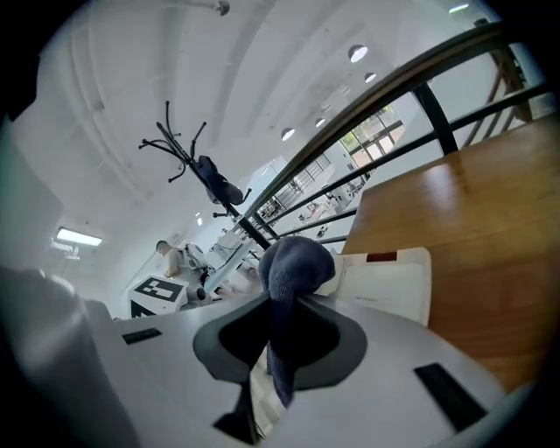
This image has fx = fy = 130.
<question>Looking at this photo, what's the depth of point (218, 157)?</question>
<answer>420.3 cm.</answer>
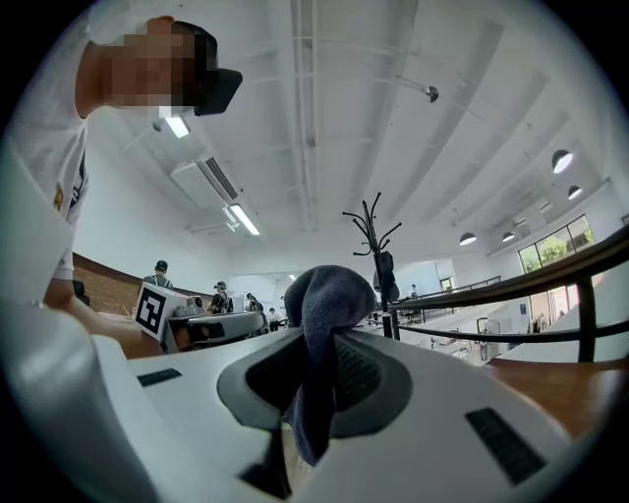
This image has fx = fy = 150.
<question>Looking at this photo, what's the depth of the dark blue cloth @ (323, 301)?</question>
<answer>10.0 cm.</answer>
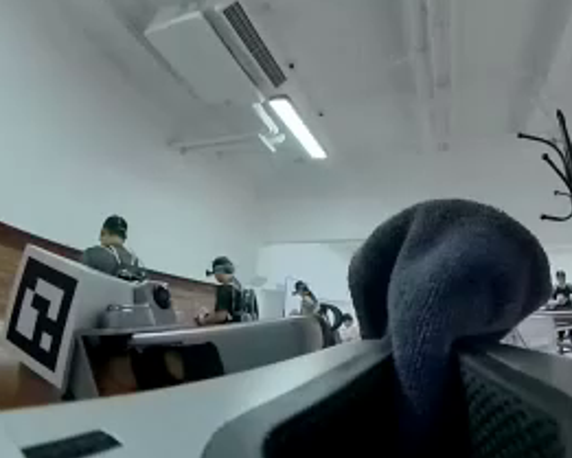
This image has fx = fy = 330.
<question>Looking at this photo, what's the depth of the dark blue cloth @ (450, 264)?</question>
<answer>9.4 cm.</answer>
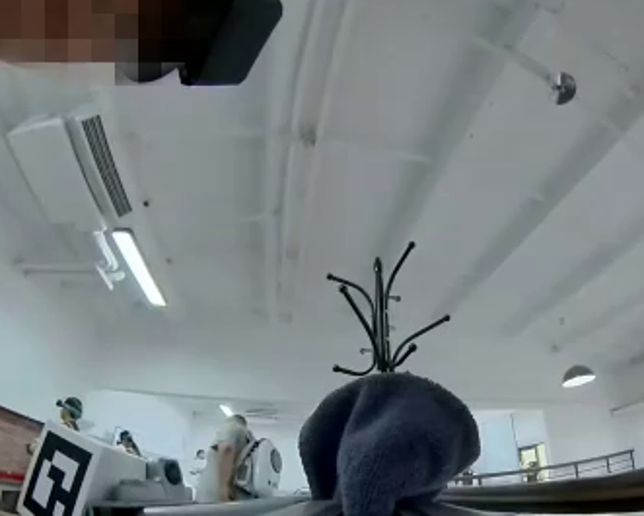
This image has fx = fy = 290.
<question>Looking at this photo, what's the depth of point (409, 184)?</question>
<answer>323.6 cm.</answer>
